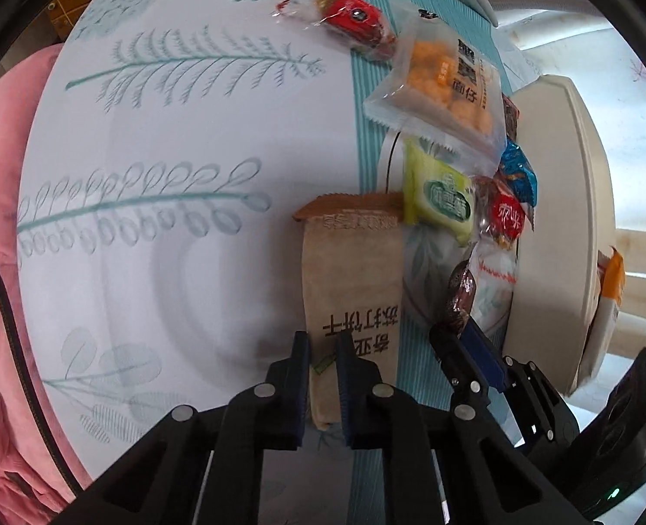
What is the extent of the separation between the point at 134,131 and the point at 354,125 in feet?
0.352

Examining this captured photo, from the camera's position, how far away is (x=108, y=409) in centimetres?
8.5

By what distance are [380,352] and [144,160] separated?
142mm

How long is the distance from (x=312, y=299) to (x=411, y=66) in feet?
0.536

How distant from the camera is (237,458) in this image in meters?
0.046

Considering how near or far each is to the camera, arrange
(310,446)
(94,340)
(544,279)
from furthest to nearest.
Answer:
1. (544,279)
2. (310,446)
3. (94,340)

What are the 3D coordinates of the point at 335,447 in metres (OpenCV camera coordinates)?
(0.008, 0.111, 0.133)

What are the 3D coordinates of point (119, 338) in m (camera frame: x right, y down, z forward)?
(-0.089, 0.033, 0.089)

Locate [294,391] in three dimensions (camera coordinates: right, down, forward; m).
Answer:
(-0.008, 0.039, 0.074)

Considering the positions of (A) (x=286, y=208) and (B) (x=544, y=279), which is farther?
(B) (x=544, y=279)

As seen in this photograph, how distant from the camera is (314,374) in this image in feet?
0.374

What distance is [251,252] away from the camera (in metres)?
0.111

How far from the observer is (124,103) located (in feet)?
0.269

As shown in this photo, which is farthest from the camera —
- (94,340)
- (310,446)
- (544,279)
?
(544,279)

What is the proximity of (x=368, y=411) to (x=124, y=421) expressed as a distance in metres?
0.120

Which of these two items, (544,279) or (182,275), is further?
(544,279)

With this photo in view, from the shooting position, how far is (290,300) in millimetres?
118

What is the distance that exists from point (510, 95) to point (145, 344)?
39.0 cm

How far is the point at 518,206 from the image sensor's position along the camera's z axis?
0.630ft

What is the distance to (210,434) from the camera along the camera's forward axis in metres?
0.059

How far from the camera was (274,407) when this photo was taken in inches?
2.63

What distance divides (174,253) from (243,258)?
0.030m
